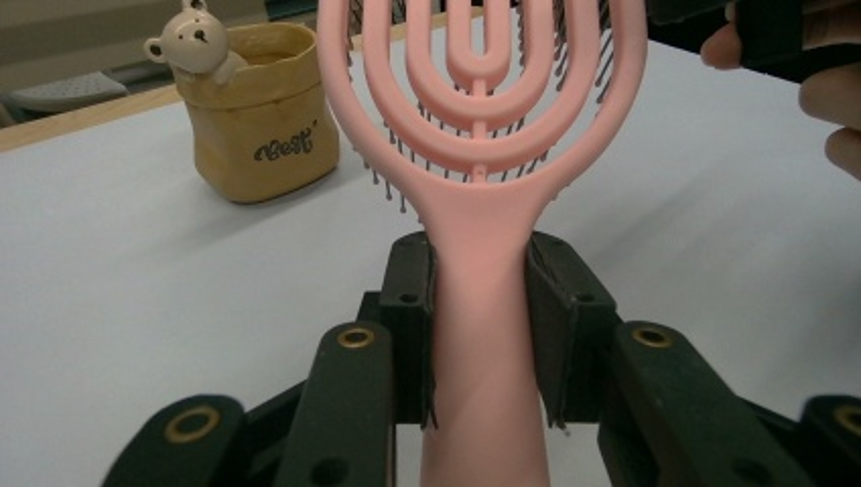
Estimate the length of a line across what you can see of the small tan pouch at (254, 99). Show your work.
True span ~ 10.1 cm
Opposite edges: (237, 27), (278, 195)
Span in pixels = sqrt((278 - 237)**2 + (195 - 27)**2) = 173 px
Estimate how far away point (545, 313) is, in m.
0.076
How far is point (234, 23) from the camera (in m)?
1.289
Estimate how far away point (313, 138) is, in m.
0.249
